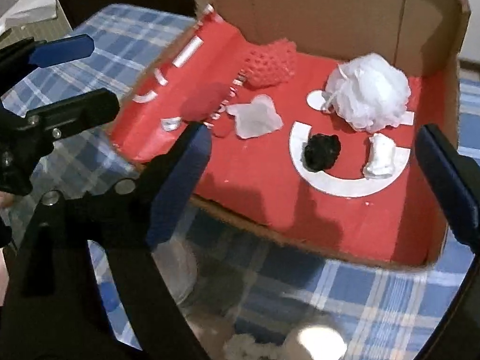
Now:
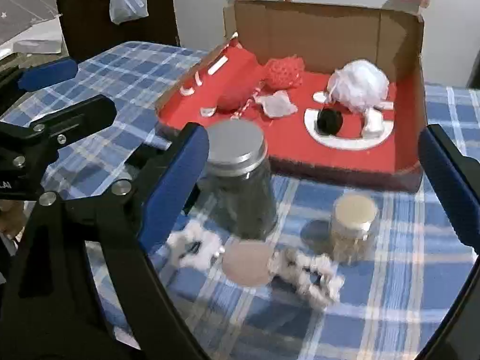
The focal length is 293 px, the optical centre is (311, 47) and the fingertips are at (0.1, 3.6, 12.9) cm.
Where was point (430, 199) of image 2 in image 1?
[433, 278]
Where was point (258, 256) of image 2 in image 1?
[214, 335]
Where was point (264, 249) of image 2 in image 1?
[222, 327]
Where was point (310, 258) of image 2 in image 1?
[269, 348]
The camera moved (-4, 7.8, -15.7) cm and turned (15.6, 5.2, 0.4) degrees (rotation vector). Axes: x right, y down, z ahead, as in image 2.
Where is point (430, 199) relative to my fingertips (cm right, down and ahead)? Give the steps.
Same point in image 1: (433, 278)
Lens distortion: too large to triangulate
Estimated depth ≈ 29.0 cm
Right of the camera ≈ 14.0 cm
Down from the camera ≈ 17.8 cm
Offset = (right, down, depth) - fingertips = (14.0, 17.8, 29.0) - (0.1, 3.6, 12.9) = (13.9, 14.2, 16.1) cm
If I closed now, would that point be between the fingertips? no
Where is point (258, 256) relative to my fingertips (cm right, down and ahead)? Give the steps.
Same point in image 1: (214, 335)
Lens distortion: too large to triangulate
Estimated depth ≈ 22.6 cm
Right of the camera ≈ -5.1 cm
Down from the camera ≈ 20.2 cm
Offset = (right, down, depth) - fingertips = (-5.1, 20.2, 22.6) - (0.1, 3.6, 12.9) = (-5.2, 16.6, 9.7) cm
If I closed now, would that point be between the fingertips? no
